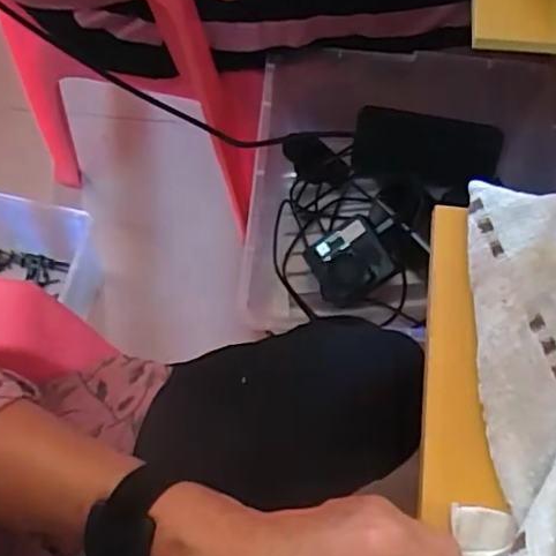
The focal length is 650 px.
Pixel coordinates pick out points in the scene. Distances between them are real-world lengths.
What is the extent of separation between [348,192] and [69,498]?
502 mm

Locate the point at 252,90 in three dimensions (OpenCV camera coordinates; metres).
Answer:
(-0.025, -0.207, 0.717)

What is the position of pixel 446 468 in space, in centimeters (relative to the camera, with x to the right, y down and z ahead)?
(10.2, 11.4, 38.1)

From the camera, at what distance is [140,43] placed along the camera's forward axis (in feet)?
2.063

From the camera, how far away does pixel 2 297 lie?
427mm

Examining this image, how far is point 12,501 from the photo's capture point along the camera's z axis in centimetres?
34.4

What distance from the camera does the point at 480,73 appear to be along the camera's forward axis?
2.189 feet

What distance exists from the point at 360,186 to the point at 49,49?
1.239 feet

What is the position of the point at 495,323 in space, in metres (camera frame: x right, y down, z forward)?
(0.135, 0.028, 0.387)

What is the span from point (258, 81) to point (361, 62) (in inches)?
4.45

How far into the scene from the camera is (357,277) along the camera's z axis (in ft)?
2.172

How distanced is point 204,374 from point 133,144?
0.641 m

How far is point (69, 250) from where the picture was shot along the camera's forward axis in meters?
0.916

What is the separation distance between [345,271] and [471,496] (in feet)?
1.076

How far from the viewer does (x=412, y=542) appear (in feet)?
0.993

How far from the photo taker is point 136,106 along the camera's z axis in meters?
1.033

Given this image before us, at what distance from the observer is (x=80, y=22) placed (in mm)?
609
